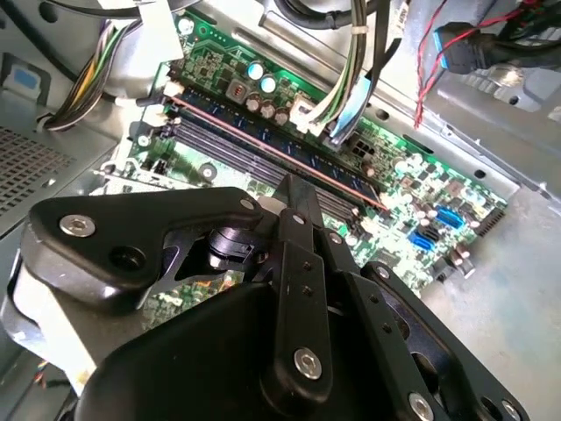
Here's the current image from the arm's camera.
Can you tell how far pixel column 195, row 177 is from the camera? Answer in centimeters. 23.0 centimeters or so.
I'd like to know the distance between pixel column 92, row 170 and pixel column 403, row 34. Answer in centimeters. approx 19.3 centimeters
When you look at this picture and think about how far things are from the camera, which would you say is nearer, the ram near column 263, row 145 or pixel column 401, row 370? Closer: pixel column 401, row 370
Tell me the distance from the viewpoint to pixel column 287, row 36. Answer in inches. 7.8 inches or so.
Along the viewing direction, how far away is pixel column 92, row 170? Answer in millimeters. It's roughly 197 millimeters from the lens.
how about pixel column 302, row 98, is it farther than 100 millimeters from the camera Yes.
